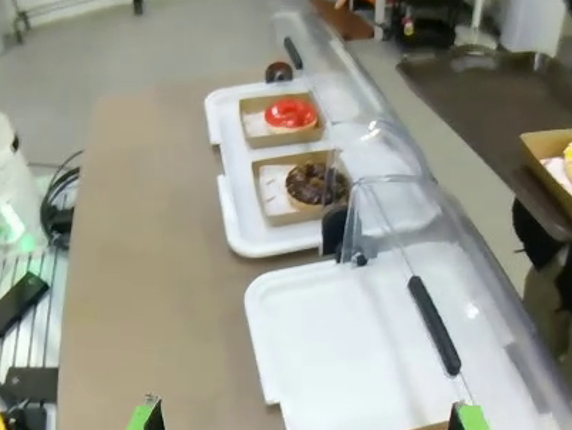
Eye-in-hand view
The depth of the spot at 235,121 is 941 millimetres.
Seen from the camera, the spot at 295,42 lies at a depth of 794 millimetres.
The segment joining the spot at 525,332 and the spot at 295,42 has a length of 545 millimetres.
Looking through the camera, the spot at 389,9 is about 3010 millimetres away.
Of the spot at 74,181 and the spot at 106,425, the more remote from the camera is the spot at 74,181.
From the lens, the spot at 272,292 is about 645 millimetres away.
